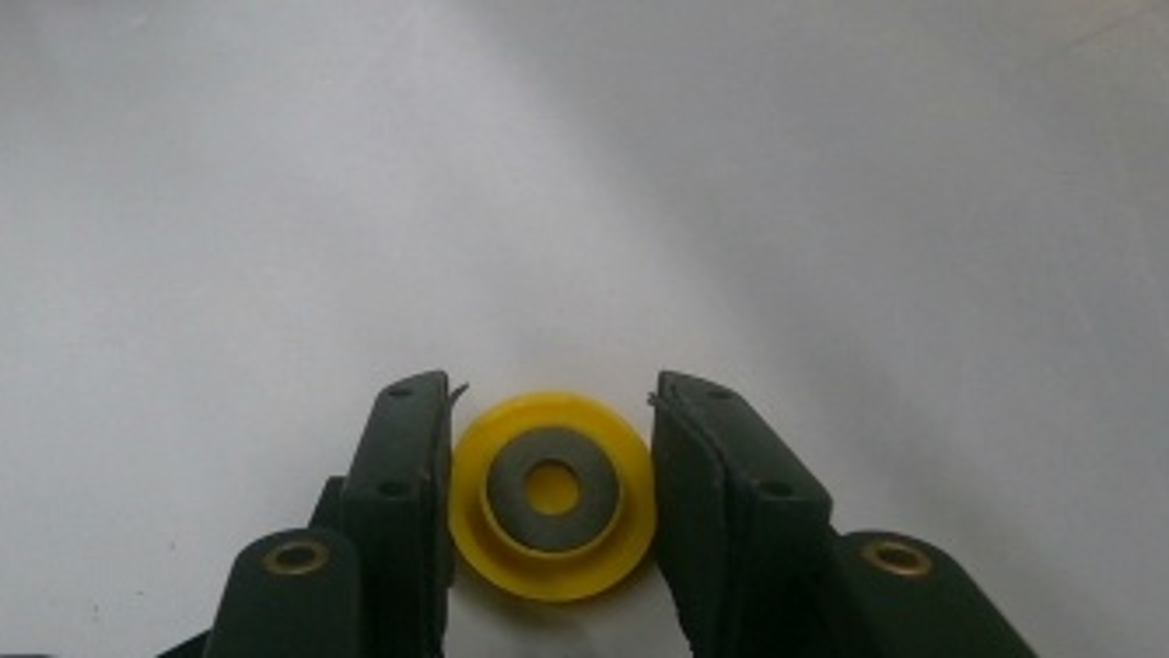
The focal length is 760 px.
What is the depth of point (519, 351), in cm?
12.5
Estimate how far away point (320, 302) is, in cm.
13.0
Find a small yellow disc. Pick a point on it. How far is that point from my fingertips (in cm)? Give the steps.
Where the fingertips would meet: at (552, 464), depth ≈ 11.2 cm
Small yellow disc: at (523, 565), depth ≈ 8.8 cm
Ahead = object depth − fingertip depth = 8.8 − 11.2 = -2.4 cm
Right of the fingertips ≈ -0.5 cm
Down from the fingertips ≈ 1.0 cm
Total distance = √(ahead² + right² + down²) = √((-2.4)² + (-0.5)² + 1.0²) = 2.6 cm
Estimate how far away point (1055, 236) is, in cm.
13.5
